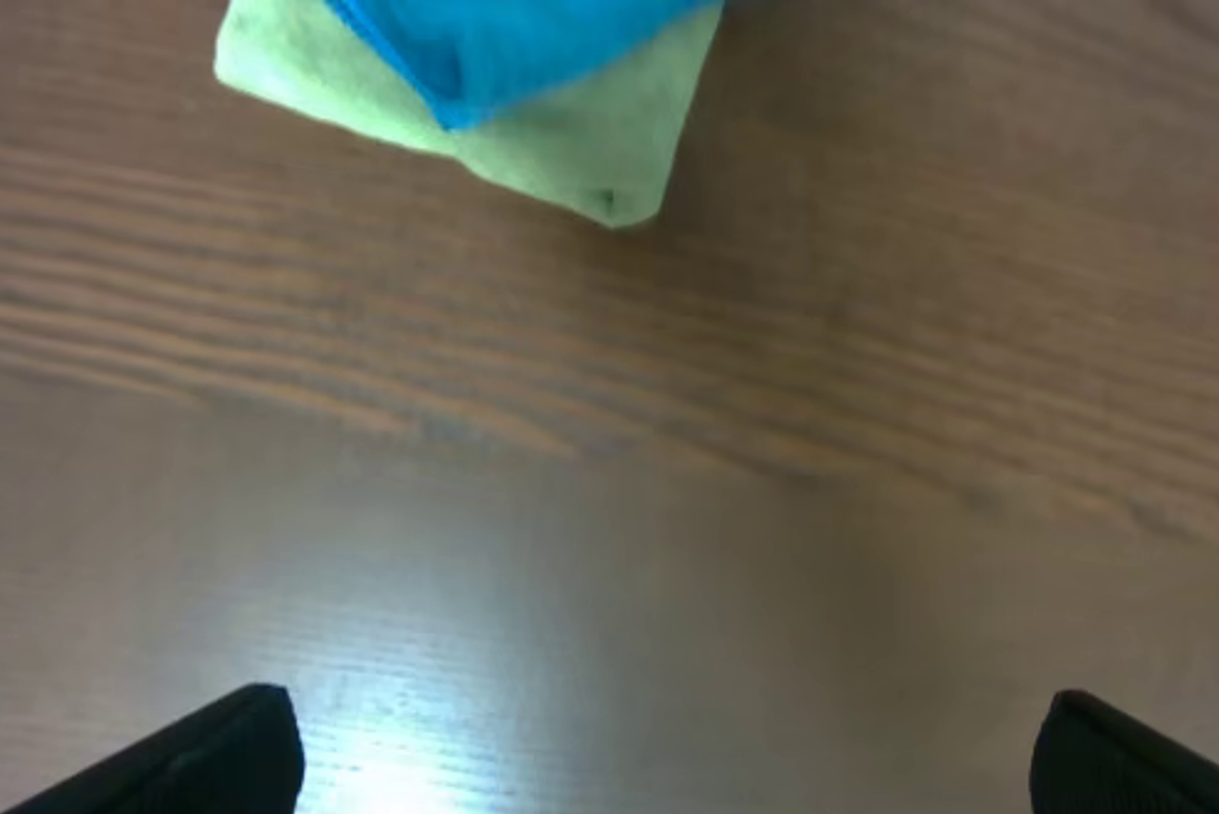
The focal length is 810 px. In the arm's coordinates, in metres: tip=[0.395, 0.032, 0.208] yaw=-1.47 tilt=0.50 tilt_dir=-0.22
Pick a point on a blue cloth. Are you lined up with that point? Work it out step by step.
Blue cloth: at (480, 50)
Going straight down, the gripper lands at: (559, 540)
Offset right in the picture: about -0.028 m
Offset up in the picture: about 0.149 m
Picture right, in the arm's axes = (cos(yaw), sin(yaw)) = (cos(-1.47), sin(-1.47)) = (0.101, -0.995)
Picture up, in the arm's axes = (-sin(yaw), cos(yaw)) = (0.995, 0.101)
Move = offset right * picture right + offset up * picture up = -0.028 * (0.101, -0.995) + 0.149 * (0.995, 0.101) = (0.145, 0.043) m
New position = tip + move = (0.395, 0.032) + (0.145, 0.043) = (0.540, 0.075) m
Distance to move = sqrt(0.145^2 + 0.043^2) = 0.151 m
Lined up (within 0.02 m)? 0.151 >= 0.02, so no
